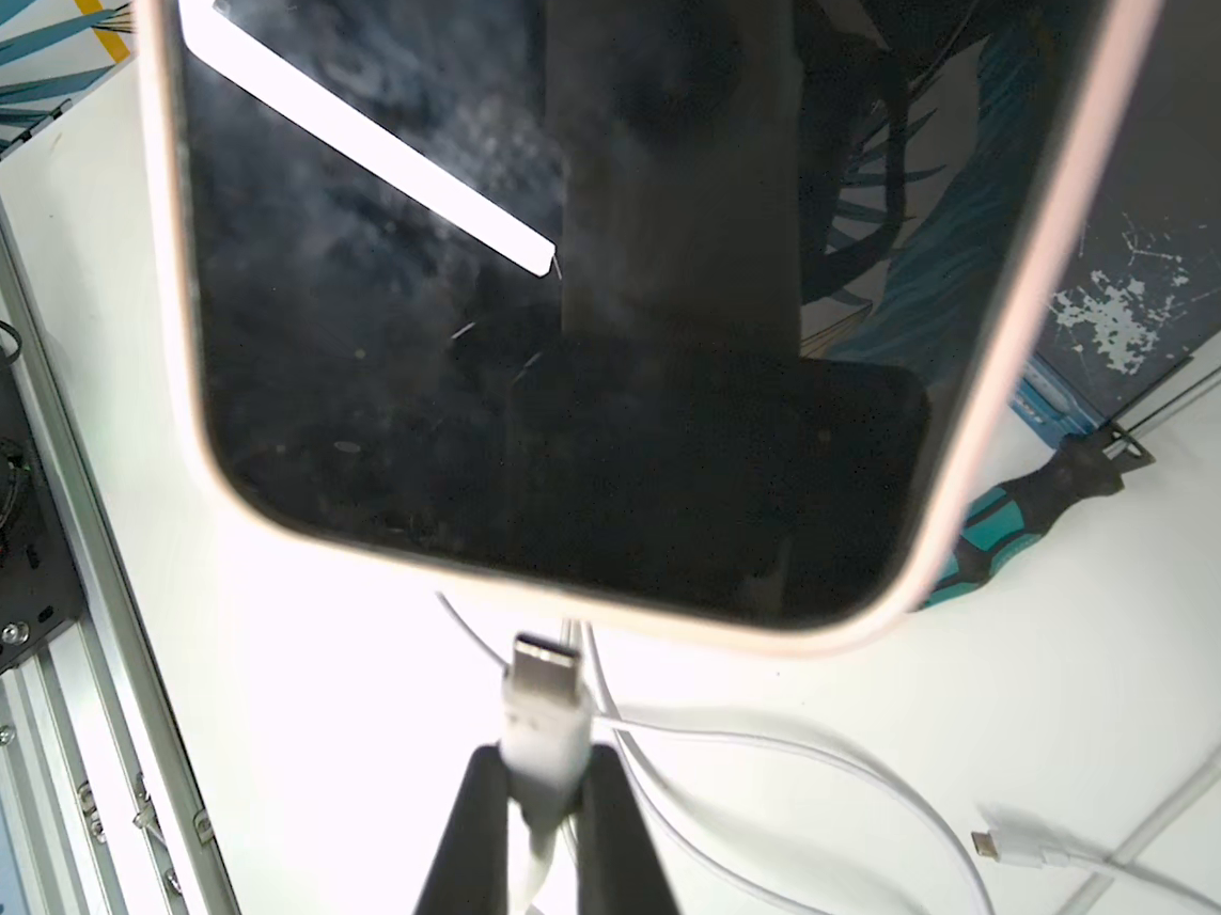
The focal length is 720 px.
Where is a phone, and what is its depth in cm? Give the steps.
Position in the image: (497, 76)
Opposite edges: (154, 195), (1091, 195)
Apparent span = 1091 - 154 = 937 px
Actual span ≈ 7.8 cm
Distance from the camera = focal length * actual span / apparent span = 720 * 7.8 / 937 = 6.0 cm
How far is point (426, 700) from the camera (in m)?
0.361
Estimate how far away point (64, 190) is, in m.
0.520
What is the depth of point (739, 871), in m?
0.310
